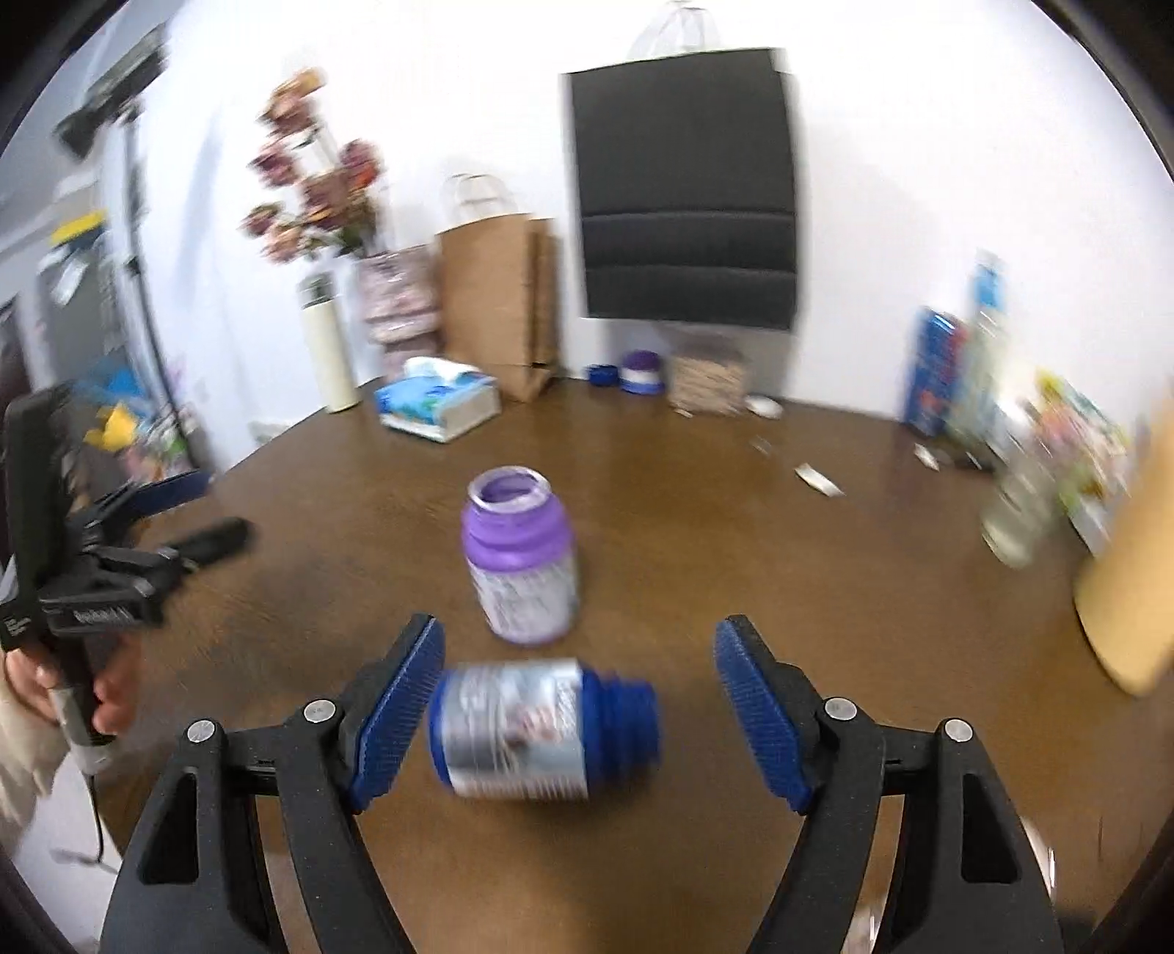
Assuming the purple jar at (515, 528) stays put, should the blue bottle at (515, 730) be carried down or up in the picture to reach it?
Up
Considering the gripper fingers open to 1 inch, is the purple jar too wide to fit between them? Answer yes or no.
Yes
